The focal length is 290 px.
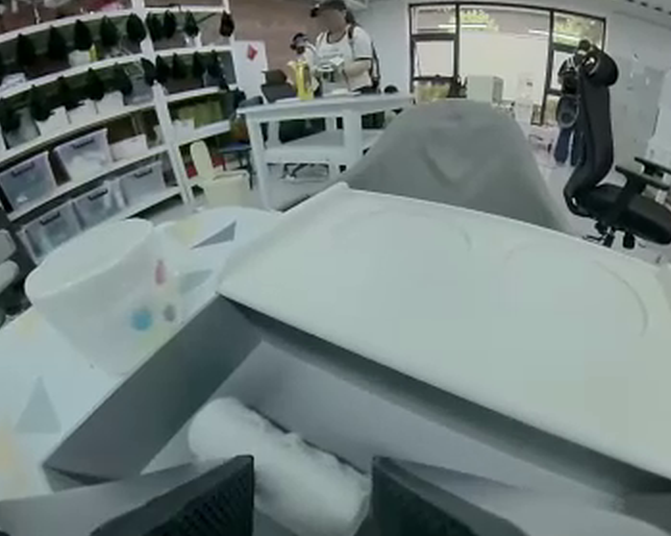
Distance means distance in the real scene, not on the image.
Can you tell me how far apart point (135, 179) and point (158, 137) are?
548mm

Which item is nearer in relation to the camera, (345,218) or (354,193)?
(345,218)

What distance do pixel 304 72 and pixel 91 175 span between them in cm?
205.4

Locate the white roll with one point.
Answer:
[260, 448]

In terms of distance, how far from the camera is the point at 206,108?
9.411 ft

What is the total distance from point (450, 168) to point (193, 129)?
298.6cm

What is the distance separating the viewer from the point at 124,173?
2.24 metres

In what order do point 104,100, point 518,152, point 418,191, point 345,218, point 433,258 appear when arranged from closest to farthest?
1. point 433,258
2. point 345,218
3. point 518,152
4. point 418,191
5. point 104,100

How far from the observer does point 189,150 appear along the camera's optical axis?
2813 millimetres

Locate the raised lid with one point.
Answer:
[462, 308]

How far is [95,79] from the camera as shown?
1756 mm

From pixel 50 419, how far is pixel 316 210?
0.26m

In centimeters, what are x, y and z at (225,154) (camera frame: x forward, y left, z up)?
(304.6, 118.3, 128.5)

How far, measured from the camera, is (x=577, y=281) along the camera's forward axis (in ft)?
0.43

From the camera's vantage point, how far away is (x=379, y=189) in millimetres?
637

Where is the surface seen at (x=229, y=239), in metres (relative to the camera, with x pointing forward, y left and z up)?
(0.364, 0.136, 0.040)

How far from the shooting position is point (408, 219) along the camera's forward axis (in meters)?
0.19

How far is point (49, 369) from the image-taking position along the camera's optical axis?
7.21 inches

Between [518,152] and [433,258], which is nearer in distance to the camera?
[433,258]

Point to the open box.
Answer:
(145, 387)
